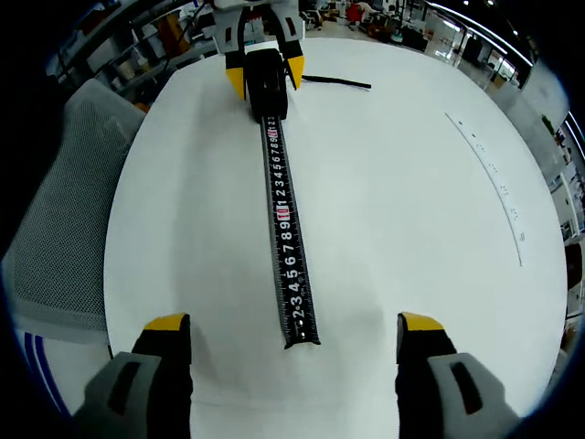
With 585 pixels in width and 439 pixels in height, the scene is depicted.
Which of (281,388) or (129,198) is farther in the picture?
(129,198)

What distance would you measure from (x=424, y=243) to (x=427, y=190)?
63 millimetres

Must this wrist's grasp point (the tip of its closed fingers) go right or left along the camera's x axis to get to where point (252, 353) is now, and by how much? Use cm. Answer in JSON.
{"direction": "left", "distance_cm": 3.7}

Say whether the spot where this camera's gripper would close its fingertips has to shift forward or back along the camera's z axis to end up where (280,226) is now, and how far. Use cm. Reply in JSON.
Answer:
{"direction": "forward", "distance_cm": 2.8}

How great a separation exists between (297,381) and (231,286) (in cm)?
9.7

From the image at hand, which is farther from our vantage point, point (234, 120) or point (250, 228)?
point (234, 120)

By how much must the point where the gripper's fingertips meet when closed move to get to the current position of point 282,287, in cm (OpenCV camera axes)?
(-1.2, -1.7, 0.9)

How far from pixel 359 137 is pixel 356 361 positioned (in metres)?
0.227

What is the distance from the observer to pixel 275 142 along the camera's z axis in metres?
0.189

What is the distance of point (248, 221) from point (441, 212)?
198mm

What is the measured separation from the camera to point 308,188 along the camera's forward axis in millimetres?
176

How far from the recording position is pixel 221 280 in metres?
0.149

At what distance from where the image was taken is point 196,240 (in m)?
0.163

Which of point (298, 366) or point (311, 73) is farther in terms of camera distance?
point (311, 73)

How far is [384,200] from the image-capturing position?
0.555 feet

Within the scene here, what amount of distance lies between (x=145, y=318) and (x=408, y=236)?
0.269m

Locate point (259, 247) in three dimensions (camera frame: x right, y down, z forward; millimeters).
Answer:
(-29, 18, 159)

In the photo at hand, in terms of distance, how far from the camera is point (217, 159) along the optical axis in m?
0.196

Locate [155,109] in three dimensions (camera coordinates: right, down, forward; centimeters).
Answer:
(-29.3, -24.7, 27.2)

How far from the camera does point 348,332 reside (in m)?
0.131

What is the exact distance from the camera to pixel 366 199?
0.170m

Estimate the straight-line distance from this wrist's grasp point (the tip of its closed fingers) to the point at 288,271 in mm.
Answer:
33

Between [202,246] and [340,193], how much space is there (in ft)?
0.445

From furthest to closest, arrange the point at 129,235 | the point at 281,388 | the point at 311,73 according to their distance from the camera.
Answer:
the point at 311,73
the point at 129,235
the point at 281,388

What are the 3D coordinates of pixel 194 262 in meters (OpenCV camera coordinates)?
(-0.090, 0.033, 0.155)

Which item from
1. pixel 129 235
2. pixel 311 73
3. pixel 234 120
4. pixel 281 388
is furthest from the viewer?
pixel 311 73

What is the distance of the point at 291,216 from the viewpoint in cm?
15.7
